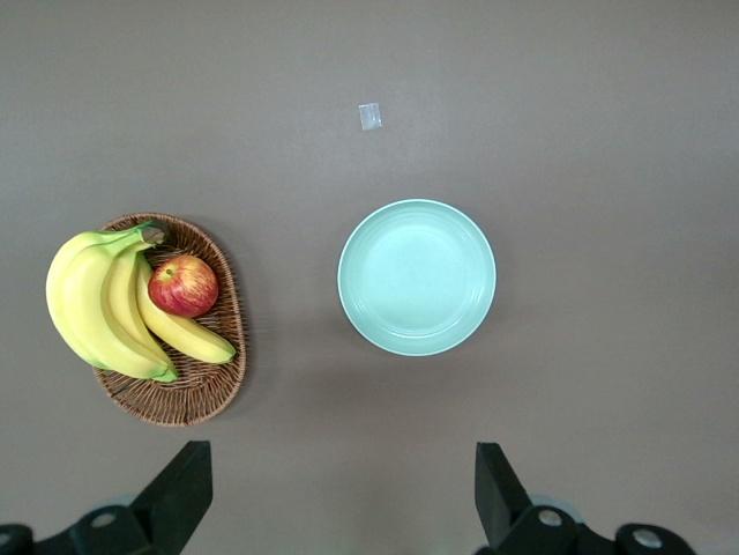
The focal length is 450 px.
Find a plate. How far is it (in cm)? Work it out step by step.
Position in the image: (417, 265)
Opposite edges: (337, 277), (495, 277)
Size in the image = 495 - 337 = 158 px
True size ≈ 19.8 cm
Depth = focal length × true size / size in the image = 450 × 19.8 / 158 = 56.4 cm
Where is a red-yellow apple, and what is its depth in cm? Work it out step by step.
Position in the image: (183, 286)
Opposite edges: (154, 271), (215, 301)
Size in the image = √((215 - 154)² + (301 - 271)²) = 68 px
True size ≈ 7.8 cm
Depth = focal length × true size / size in the image = 450 × 7.8 / 68 = 51.6 cm
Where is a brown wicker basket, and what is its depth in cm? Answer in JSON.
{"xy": [203, 387], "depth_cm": 60.2}
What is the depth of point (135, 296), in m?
0.533
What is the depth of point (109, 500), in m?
0.643
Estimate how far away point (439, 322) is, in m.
0.584
